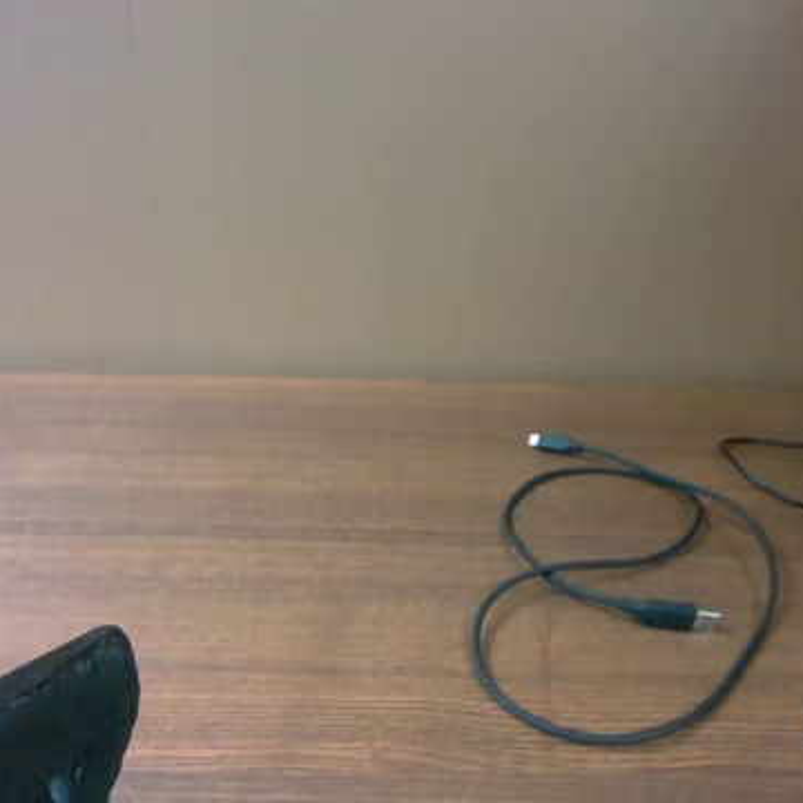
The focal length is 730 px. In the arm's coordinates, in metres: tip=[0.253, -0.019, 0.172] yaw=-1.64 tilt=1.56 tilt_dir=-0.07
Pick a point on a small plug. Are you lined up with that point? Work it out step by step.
Small plug: at (558, 444)
Spot straight below the gripper: below the image
Gap right in the image ≈ 0.054 m
Gap up in the image ≈ 0.392 m
Image right, in the arm's axes = (cos(yaw), sin(yaw)) = (cos(-1.64), sin(-1.64)) = (-0.069, -0.998)
Image up, in the arm's axes = (-sin(yaw), cos(yaw)) = (0.998, -0.069)
Move = gap right × image right + gap up × image up = 0.054 × (-0.069, -0.998) + 0.392 × (0.998, -0.069) = (0.387, -0.081) m
Target = tip + move = (0.253, -0.019) + (0.387, -0.081) = (0.640, -0.100) m
Length of the move = √(0.387² + (-0.081)²) = 0.395 m
Lined up (within 0.02 m)? 0.395 ≥ 0.02, so no
